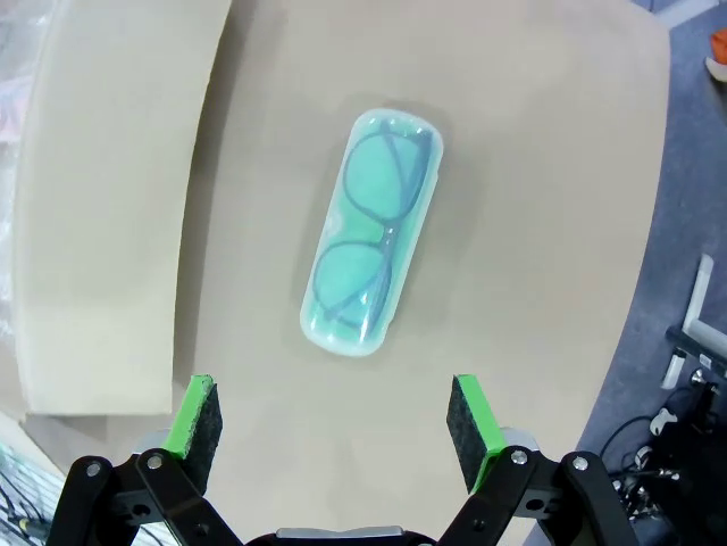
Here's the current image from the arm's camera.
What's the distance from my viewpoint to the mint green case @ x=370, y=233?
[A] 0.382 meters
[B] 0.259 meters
[B]
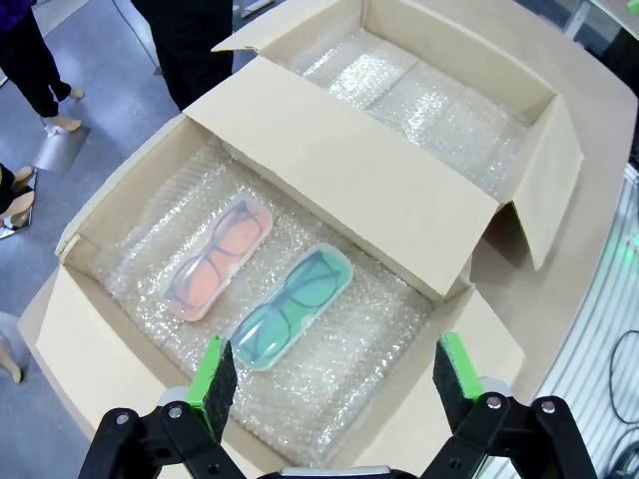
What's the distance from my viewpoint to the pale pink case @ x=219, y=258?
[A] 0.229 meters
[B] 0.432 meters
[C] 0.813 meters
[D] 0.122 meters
[B]
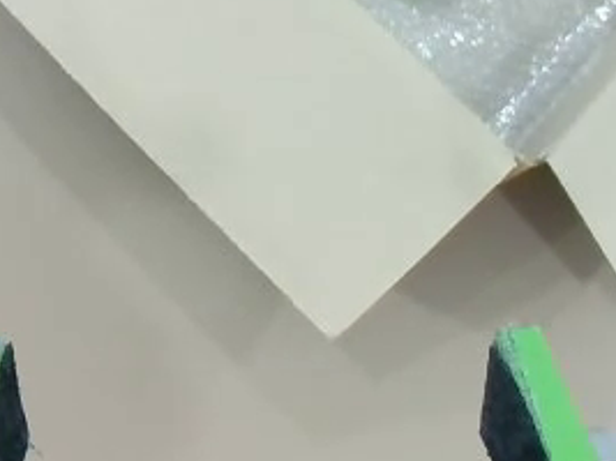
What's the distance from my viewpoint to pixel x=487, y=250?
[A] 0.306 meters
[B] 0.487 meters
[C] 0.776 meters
[B]
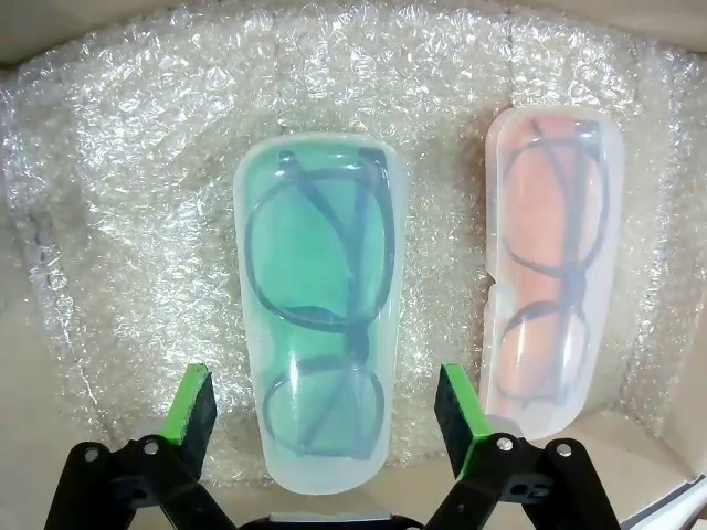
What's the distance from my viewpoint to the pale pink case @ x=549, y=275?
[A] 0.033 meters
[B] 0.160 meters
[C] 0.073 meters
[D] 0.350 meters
[B]
